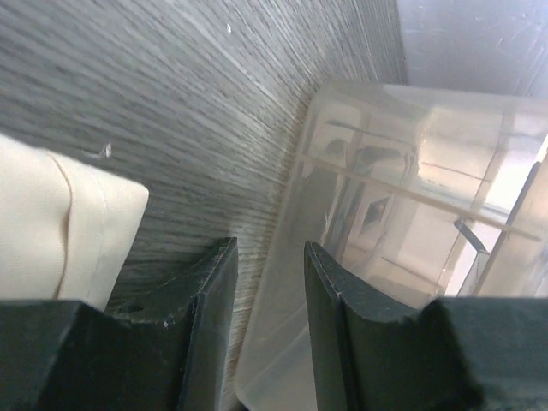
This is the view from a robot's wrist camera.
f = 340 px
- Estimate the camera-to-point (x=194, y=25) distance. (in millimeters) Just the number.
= 91
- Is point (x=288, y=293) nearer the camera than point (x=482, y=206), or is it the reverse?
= point (x=482, y=206)
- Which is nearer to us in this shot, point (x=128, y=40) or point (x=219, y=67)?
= point (x=128, y=40)
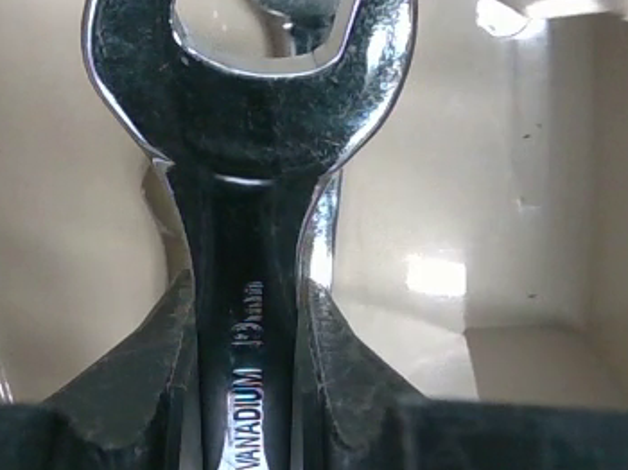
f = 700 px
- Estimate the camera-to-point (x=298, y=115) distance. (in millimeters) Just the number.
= 104
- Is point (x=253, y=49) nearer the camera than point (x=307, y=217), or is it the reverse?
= point (x=307, y=217)
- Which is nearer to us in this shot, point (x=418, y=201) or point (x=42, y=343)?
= point (x=418, y=201)
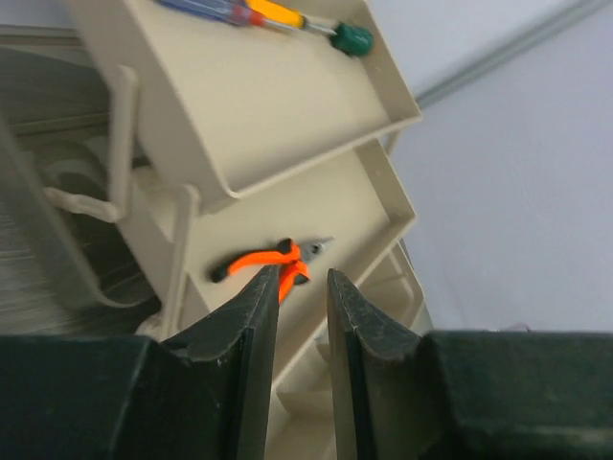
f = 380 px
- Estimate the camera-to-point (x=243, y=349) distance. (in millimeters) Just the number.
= 72
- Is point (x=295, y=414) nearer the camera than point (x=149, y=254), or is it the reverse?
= point (x=149, y=254)
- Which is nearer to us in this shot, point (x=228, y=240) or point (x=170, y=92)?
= point (x=170, y=92)
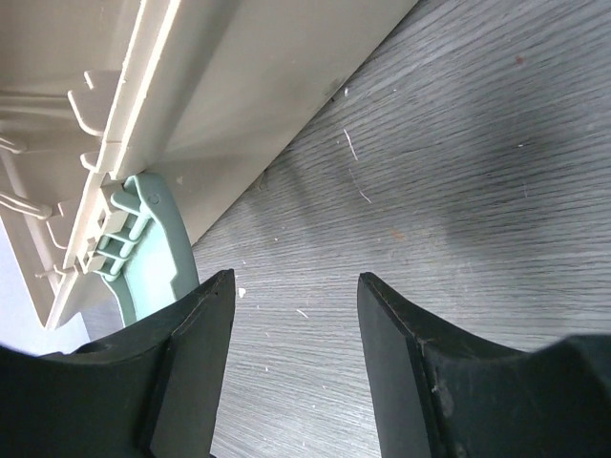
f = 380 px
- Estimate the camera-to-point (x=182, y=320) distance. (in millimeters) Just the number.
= 93
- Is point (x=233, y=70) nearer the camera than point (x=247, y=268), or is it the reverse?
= point (x=233, y=70)
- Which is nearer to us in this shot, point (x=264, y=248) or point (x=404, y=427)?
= point (x=404, y=427)
